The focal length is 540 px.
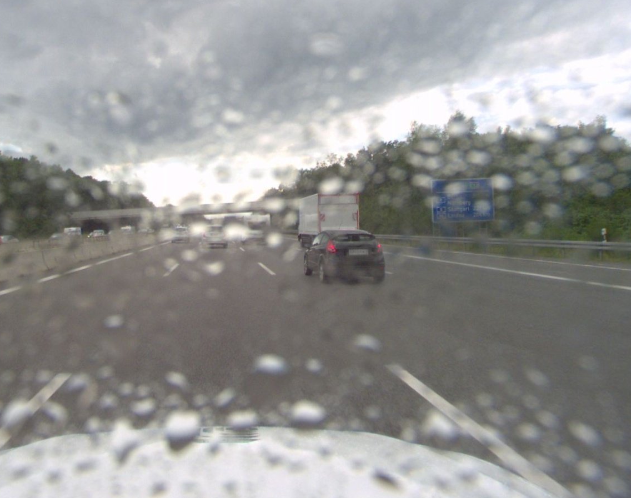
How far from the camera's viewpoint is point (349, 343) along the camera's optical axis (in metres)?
7.52

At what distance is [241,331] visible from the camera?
26.5 ft

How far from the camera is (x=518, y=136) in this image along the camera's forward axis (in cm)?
6608

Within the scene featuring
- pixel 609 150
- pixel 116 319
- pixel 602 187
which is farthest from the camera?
pixel 609 150

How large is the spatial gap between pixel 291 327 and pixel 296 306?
225 cm

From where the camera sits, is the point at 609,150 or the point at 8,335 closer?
the point at 8,335

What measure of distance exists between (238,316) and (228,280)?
6.60m

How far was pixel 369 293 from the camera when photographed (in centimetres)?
1325

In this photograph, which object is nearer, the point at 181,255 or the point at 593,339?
the point at 593,339

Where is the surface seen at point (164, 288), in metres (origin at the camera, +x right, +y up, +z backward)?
(-4.09, -1.04, -13.78)

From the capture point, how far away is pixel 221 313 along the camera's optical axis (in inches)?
383

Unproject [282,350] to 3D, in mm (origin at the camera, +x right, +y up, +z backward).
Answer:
(-486, -1258, -6890)

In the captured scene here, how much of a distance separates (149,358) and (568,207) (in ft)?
153

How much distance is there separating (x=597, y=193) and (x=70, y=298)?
45.2m

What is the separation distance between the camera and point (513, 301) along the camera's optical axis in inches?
466

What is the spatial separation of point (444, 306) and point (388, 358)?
15.4ft

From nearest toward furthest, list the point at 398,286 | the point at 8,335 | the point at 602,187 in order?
the point at 8,335 < the point at 398,286 < the point at 602,187

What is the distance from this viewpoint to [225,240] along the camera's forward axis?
37.9 metres

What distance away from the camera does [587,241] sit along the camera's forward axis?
97.6 ft

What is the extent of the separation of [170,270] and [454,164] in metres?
54.2

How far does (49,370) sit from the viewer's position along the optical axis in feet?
18.4

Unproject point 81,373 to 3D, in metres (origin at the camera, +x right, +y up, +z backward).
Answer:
(-2.57, -1.36, -5.54)
